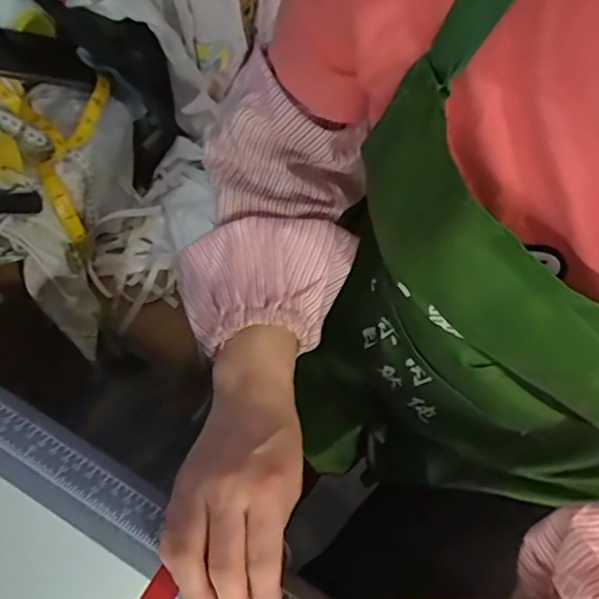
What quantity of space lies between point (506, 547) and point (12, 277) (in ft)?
1.902

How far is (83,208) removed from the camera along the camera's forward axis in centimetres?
67.4

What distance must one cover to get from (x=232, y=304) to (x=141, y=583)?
0.179 meters

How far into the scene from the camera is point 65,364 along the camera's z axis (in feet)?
2.545

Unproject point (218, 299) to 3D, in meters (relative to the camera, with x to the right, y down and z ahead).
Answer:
(-0.056, 0.001, 0.379)

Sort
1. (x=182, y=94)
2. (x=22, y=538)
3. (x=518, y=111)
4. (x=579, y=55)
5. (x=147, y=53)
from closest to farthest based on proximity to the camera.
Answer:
(x=579, y=55) → (x=518, y=111) → (x=22, y=538) → (x=147, y=53) → (x=182, y=94)

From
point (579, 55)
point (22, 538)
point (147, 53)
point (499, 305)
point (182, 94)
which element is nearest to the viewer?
point (579, 55)

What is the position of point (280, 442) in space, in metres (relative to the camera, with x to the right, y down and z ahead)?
(-0.011, 0.086, 0.322)

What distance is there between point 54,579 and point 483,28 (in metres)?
0.361

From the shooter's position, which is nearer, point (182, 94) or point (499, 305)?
point (499, 305)

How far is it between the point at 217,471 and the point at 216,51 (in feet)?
2.075

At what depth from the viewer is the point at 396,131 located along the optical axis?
28.4 cm

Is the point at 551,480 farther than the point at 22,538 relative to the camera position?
Yes

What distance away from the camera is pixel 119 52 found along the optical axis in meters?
0.636

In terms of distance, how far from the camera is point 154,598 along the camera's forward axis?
31.0 centimetres

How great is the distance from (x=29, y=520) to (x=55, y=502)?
17 millimetres

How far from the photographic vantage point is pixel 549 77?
218 mm

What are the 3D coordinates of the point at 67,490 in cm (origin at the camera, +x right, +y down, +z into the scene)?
(-14.5, 11.9, 33.5)

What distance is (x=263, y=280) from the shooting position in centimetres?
36.9

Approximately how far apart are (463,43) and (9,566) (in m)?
0.367

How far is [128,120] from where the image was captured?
27.00 inches

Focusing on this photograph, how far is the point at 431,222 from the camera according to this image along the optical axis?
273 mm
